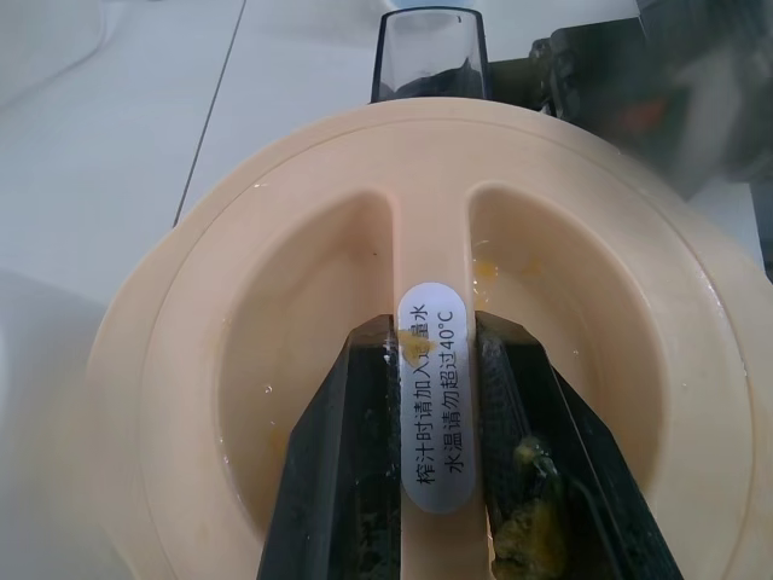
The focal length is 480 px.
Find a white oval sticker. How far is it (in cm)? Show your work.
Position in the image: (436, 393)
Edge pixels: (433, 283), (439, 512)
Span in the image = √((439 − 433)² + (512 − 283)²) = 229 px
Actual span ≈ 4.1 cm
Distance from the camera = focal length × actual span ÷ span in the image = 480 × 4.1 ÷ 229 = 8.6 cm
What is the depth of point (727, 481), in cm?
8.5
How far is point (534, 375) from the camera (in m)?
0.07
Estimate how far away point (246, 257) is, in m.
0.10
